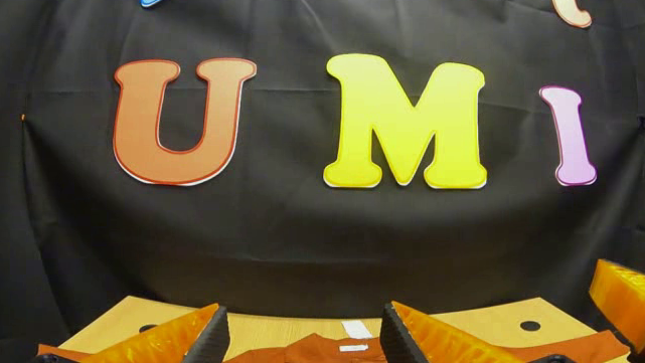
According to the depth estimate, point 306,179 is 24.1 inches from the camera.
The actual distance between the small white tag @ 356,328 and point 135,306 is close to 20.6 inches.
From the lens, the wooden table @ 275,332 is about 24.2 inches away.
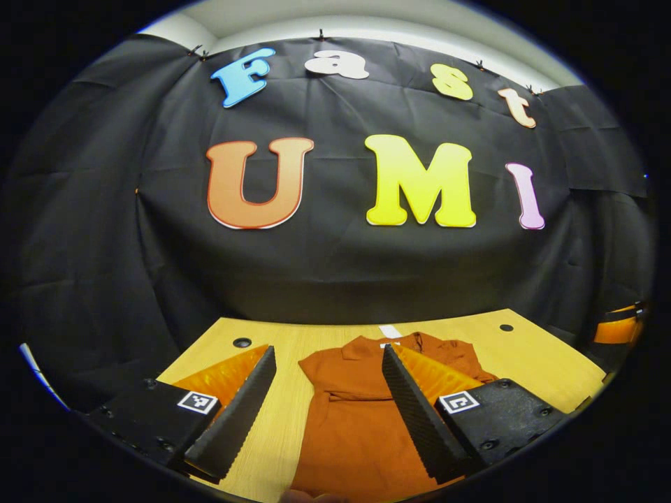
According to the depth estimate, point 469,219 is 24.3 inches from the camera.
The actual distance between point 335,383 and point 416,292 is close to 17.0 inches.
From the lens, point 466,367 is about 15.1 inches away.
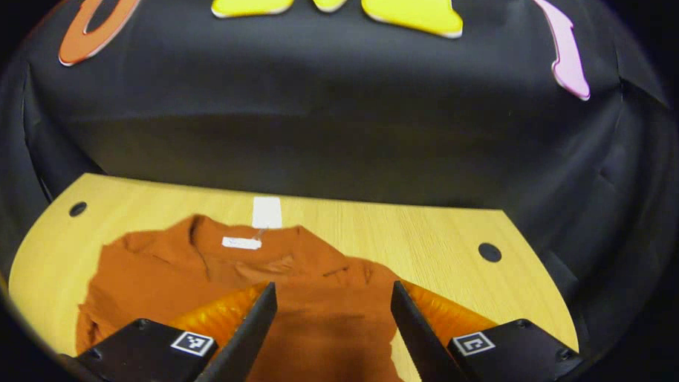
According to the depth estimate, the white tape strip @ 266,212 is 16.4 inches from the camera.
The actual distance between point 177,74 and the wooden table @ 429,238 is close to 21.0 inches.
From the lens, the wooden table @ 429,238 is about 15.5 inches away.
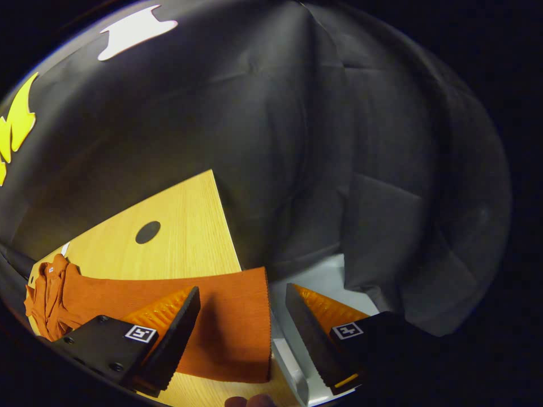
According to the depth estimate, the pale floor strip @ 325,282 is 30.6 inches from the camera.
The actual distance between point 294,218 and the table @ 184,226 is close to 16.4 inches.
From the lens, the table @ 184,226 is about 10.1 inches away.
